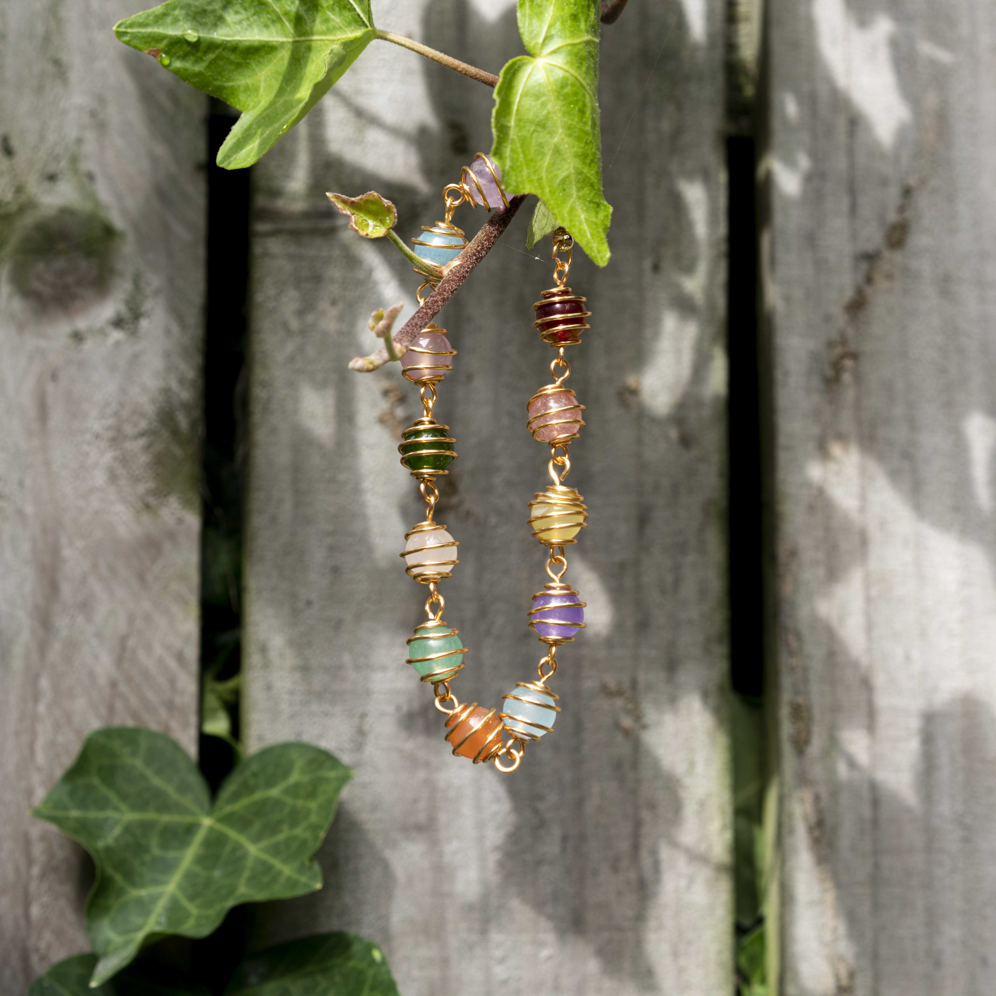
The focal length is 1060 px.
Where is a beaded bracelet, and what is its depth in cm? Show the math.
Pixel: (547, 506)
Edge pixels: (482, 152), (502, 770)
Size in the image = √((502 − 482)² + (770 − 152)²) = 618 px
True size ≈ 9.4 cm
Depth = focal length × true size / size in the image = 1060 × 9.4 / 618 = 16.1 cm
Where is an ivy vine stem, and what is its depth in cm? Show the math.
Pixel: (447, 283)
Edge pixels: (366, 372), (527, 195)
Size in the image = √((527 − 366)² + (372 − 195)²) = 239 px
True size ≈ 3.3 cm
Depth = focal length × true size / size in the image = 1060 × 3.3 / 239 = 14.6 cm
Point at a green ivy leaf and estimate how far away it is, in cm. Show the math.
Pixel: (189, 835)
Edge pixels: (91, 853), (336, 802)
Size in the image = √((336 − 91)² + (853 − 802)²) = 250 px
True size ≈ 4.6 cm
Depth = focal length × true size / size in the image = 1060 × 4.6 / 250 = 19.5 cm
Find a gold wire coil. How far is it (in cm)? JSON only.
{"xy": [441, 657], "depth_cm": 16.1}
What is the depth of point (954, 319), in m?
0.215
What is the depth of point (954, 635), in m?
0.213
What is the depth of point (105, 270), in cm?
21.1
